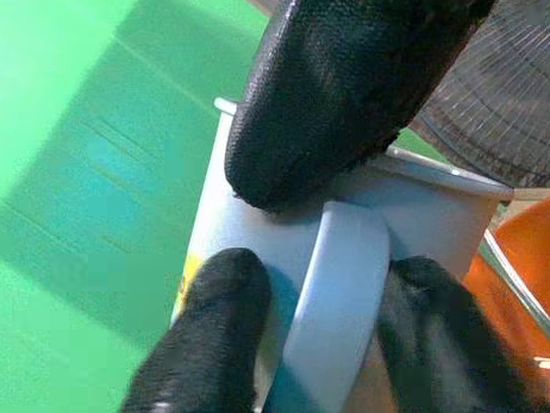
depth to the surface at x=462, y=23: 7.1 centimetres
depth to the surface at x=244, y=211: 10.7 centimetres
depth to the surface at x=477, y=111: 46.0 centimetres
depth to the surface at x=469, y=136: 47.0 centimetres
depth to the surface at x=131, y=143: 33.5 centimetres
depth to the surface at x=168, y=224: 33.4 centimetres
